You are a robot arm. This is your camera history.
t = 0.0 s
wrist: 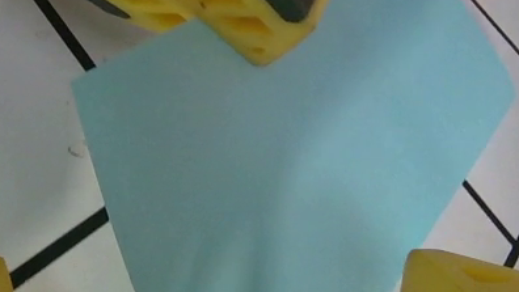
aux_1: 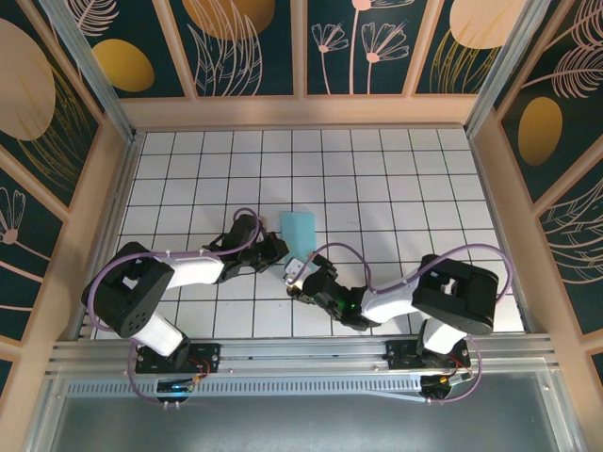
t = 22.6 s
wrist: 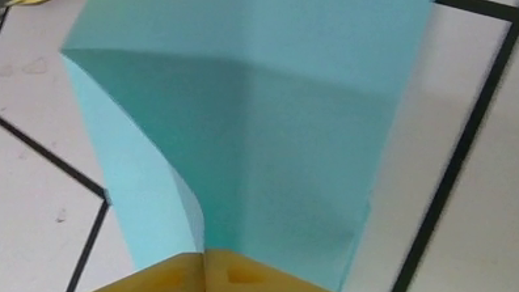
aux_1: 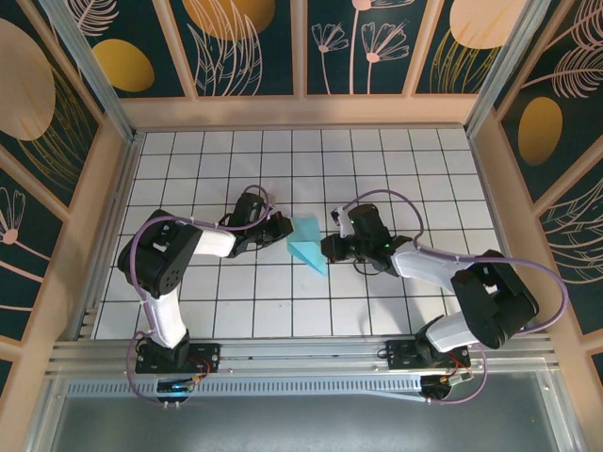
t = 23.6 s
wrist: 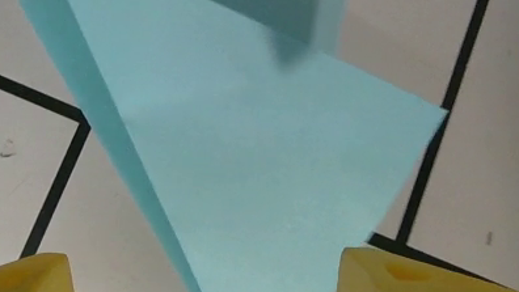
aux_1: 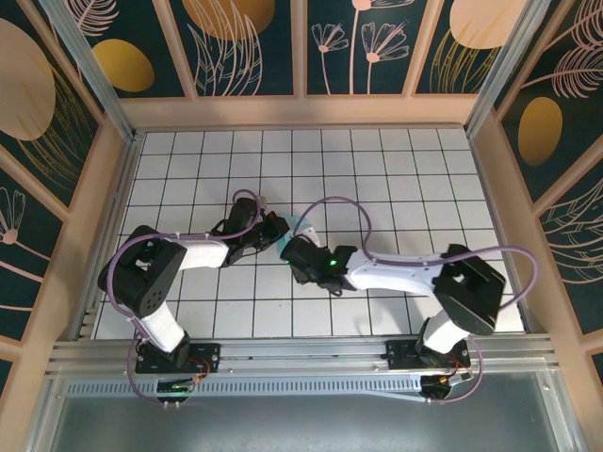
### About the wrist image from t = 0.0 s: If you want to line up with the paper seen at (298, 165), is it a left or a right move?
right

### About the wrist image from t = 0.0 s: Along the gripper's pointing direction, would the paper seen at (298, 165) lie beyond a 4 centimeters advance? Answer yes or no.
yes

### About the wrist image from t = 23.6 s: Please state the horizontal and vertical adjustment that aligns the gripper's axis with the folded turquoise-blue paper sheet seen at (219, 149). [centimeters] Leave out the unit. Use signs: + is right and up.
0.4, 0.6

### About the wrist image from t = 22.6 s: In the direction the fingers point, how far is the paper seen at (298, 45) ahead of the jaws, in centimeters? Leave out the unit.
7.9

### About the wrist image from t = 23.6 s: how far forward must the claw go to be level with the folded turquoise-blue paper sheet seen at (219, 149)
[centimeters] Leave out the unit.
3.4

